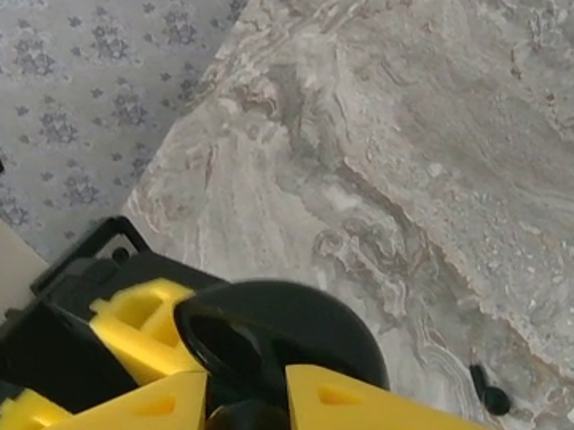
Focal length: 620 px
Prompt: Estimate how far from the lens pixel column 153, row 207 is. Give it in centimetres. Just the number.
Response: 67.5

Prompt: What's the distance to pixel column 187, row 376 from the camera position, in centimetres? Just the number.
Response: 8.9

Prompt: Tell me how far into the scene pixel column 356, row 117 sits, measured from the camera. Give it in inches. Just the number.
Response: 19.9

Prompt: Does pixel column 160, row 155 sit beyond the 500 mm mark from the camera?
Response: yes

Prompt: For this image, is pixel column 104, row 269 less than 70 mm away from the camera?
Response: no

